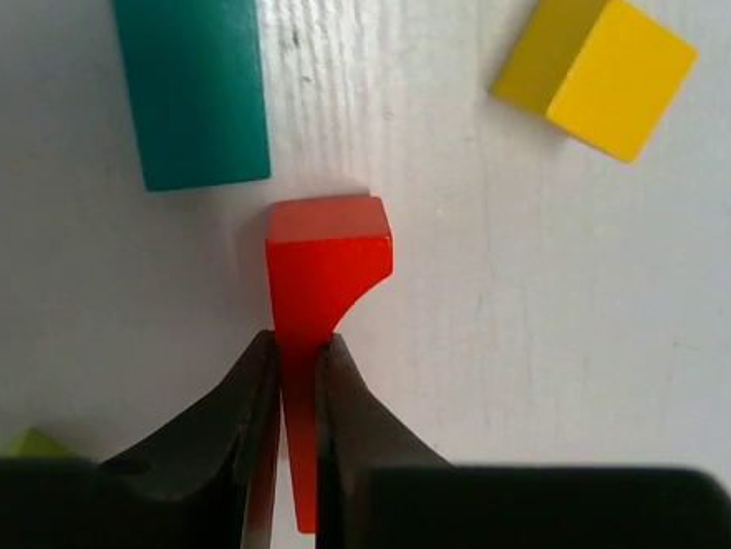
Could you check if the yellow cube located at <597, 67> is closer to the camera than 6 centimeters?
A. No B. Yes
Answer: A.
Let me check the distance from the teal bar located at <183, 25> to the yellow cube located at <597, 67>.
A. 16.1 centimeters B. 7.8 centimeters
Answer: B.
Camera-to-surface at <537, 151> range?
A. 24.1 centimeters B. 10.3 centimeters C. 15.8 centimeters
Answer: C.
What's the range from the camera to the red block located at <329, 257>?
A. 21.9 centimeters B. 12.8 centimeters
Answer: B.
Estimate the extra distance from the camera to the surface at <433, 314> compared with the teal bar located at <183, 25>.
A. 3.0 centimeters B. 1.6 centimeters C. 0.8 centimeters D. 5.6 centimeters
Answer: D.
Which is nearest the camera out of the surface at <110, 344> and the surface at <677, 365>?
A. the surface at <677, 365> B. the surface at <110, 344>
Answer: B.
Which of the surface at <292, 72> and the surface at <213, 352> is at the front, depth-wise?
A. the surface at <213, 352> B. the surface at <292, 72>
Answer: B.
